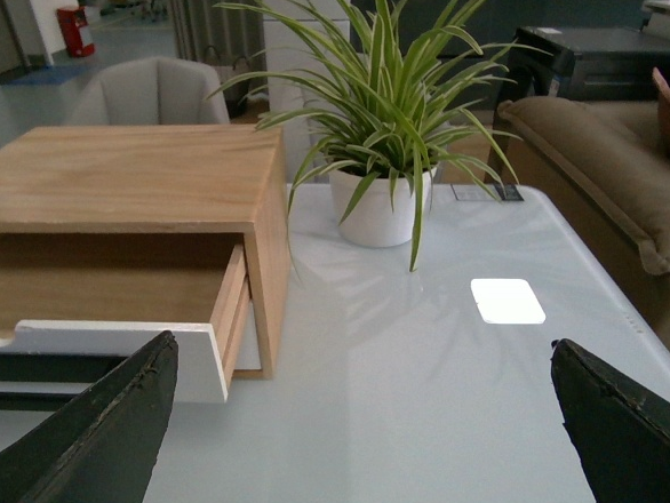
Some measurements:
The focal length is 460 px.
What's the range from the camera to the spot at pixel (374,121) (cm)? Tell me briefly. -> Depth: 64.1 cm.
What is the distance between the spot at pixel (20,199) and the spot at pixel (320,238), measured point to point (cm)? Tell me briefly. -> Roughly 45.4 cm.
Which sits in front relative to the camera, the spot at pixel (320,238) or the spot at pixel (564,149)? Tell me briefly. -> Closer: the spot at pixel (320,238)
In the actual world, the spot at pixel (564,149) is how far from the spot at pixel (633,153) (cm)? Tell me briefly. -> Close to 19.6 cm.
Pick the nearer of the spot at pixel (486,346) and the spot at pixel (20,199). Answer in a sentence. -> That's the spot at pixel (20,199).
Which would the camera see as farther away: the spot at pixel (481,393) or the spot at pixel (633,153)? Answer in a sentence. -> The spot at pixel (633,153) is further away.
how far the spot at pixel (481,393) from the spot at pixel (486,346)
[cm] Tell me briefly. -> ~7.8 cm
